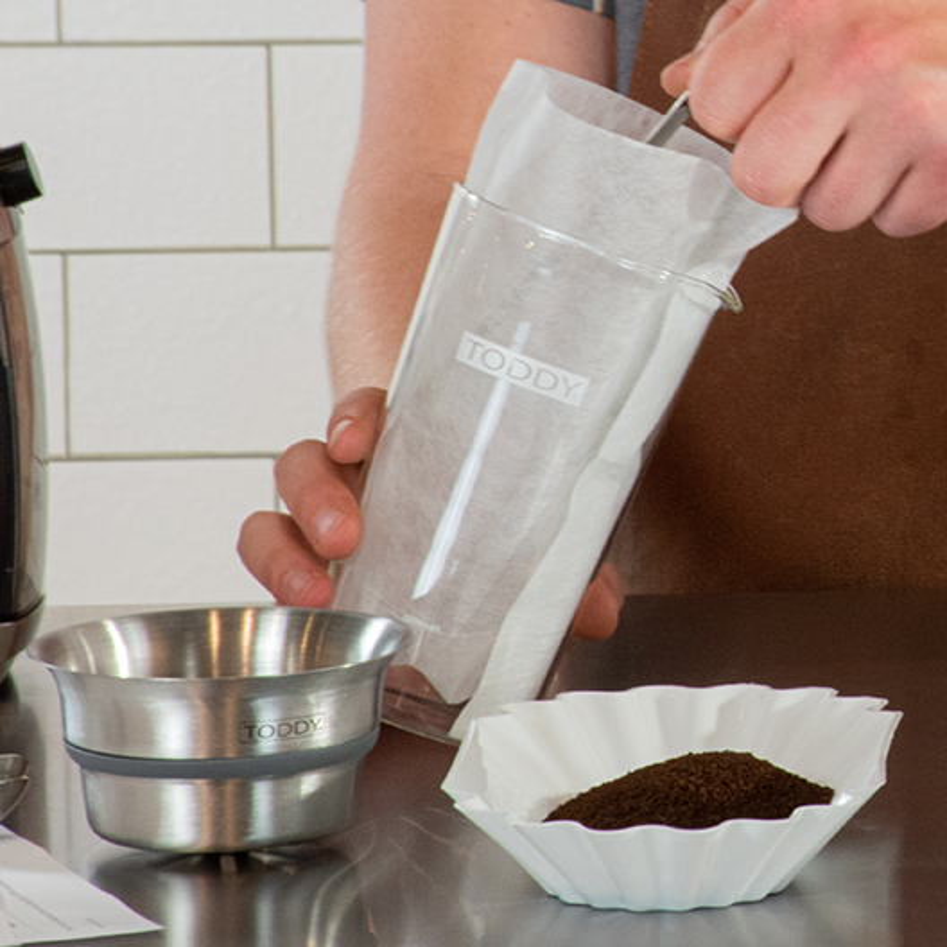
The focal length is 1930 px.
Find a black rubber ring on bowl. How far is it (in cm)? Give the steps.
Position in the image: (225, 764)
Edges: (81, 764), (372, 747)
Apparent size = sqrt((372 - 81)**2 + (764 - 747)**2) = 291 px
True size ~ 9.2 cm
Depth = focal length * true size / apparent size = 1930 * 9.2 / 291 = 61.0 cm
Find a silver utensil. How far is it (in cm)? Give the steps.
Position in the image: (669, 122)
Edges: (650, 144), (689, 94)
Apparent size = sqrt((689 - 650)**2 + (144 - 94)**2) = 63 px
True size ~ 2.3 cm
Depth = focal length * true size / apparent size = 1930 * 2.3 / 63 = 70.5 cm
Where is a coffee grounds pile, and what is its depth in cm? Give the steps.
Position in the image: (695, 793)
Edges: (547, 818), (831, 790)
Apparent size = sqrt((831 - 547)**2 + (818 - 790)**2) = 285 px
True size ~ 8.9 cm
Depth = focal length * true size / apparent size = 1930 * 8.9 / 285 = 60.3 cm
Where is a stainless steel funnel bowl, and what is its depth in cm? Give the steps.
Position in the image: (219, 721)
Edges: (65, 732), (377, 711)
Apparent size = sqrt((377 - 65)**2 + (732 - 711)**2) = 313 px
True size ~ 10.0 cm
Depth = focal length * true size / apparent size = 1930 * 10.0 / 313 = 61.7 cm
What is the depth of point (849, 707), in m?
0.67
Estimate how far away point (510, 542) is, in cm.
70.2
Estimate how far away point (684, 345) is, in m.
0.69
